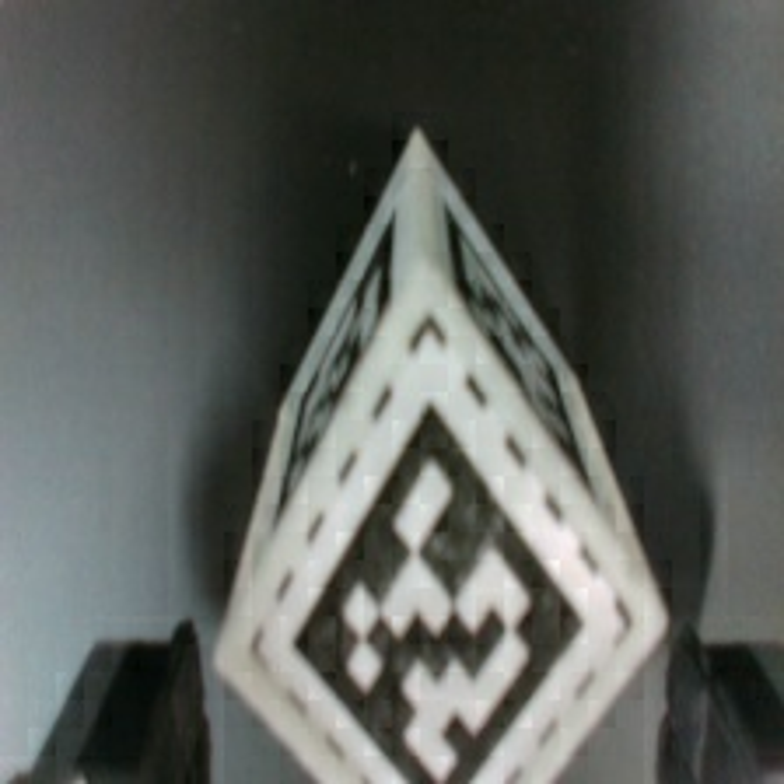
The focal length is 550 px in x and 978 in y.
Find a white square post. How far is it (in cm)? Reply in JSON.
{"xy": [446, 575], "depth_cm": 5.2}
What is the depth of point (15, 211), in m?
0.074
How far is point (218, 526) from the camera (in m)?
0.085
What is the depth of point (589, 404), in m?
0.080
